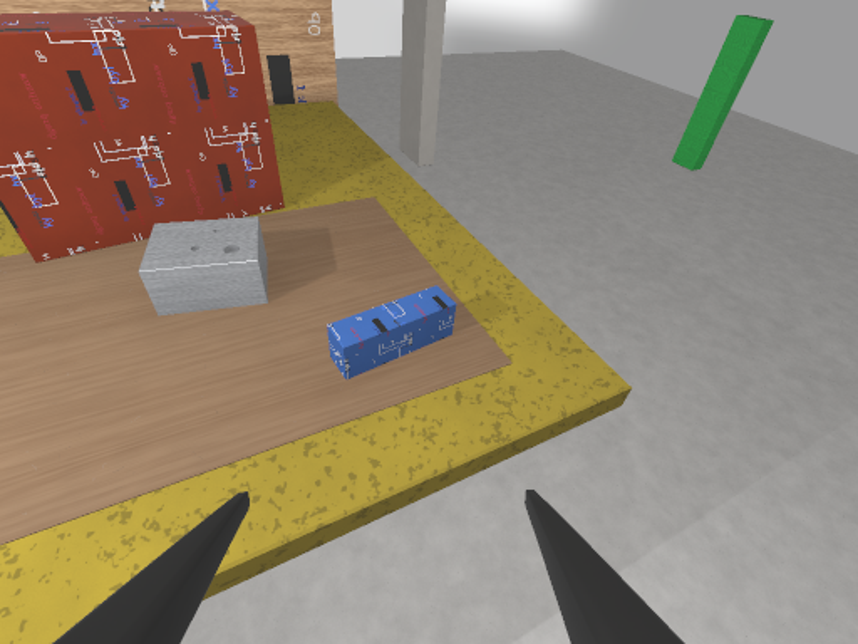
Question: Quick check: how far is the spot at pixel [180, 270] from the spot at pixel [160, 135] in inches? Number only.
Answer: 6.3

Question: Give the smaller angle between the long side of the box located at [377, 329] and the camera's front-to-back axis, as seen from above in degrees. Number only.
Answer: 53

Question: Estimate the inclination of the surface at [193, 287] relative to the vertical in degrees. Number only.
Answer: 0

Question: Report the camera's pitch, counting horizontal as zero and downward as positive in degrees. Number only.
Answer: 42

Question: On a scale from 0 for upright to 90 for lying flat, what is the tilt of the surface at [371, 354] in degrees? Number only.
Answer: 0

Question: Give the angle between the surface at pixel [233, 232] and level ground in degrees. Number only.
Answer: 0

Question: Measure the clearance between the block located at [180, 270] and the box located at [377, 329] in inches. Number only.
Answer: 3.7

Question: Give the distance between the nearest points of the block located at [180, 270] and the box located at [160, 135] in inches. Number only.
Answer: 2.5

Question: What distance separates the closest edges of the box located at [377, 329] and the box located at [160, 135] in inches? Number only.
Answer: 10.1

